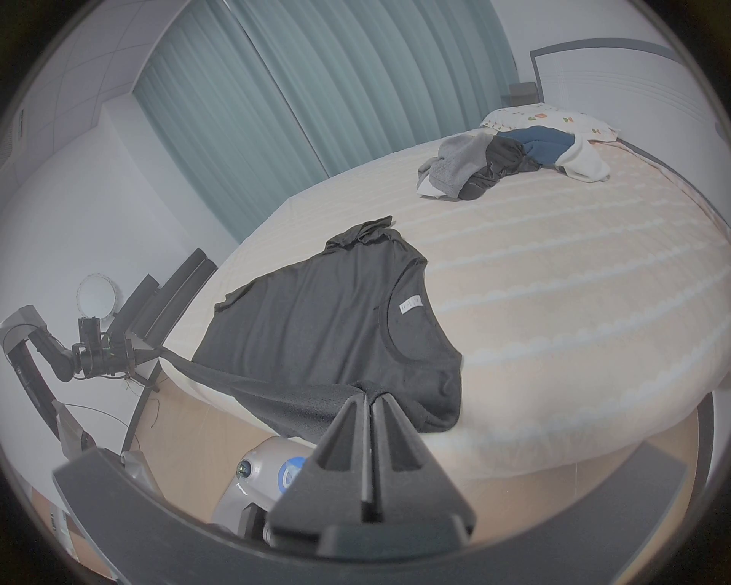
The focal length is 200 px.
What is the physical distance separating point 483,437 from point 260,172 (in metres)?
2.31

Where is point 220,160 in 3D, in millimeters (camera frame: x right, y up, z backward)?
(-1522, 1381, -1532)

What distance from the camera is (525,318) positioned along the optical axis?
0.18 meters

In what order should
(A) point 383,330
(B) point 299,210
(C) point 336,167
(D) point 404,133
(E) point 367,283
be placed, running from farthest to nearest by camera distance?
(C) point 336,167 → (D) point 404,133 → (B) point 299,210 → (E) point 367,283 → (A) point 383,330

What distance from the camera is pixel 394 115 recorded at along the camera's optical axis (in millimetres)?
1132

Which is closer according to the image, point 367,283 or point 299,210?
point 367,283

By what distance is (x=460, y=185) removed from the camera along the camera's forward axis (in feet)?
1.22

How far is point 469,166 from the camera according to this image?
361mm

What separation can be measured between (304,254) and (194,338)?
1.536ft

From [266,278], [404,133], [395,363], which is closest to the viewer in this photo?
[395,363]

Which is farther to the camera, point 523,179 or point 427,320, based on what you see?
point 523,179

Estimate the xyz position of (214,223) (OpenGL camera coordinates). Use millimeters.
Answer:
(-1927, 878, -2056)

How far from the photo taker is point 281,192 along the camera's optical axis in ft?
5.81

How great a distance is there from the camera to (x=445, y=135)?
1176 millimetres

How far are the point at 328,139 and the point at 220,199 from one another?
156.4 centimetres

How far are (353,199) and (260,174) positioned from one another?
161.9cm

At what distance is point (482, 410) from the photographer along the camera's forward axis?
149 millimetres

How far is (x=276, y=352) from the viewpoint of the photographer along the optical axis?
0.31 meters

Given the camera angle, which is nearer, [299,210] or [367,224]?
[367,224]

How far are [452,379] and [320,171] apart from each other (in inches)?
73.08

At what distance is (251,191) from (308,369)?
2.27 m

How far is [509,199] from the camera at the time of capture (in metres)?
0.33

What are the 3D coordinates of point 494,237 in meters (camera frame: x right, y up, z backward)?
(0.214, 0.091, -0.285)
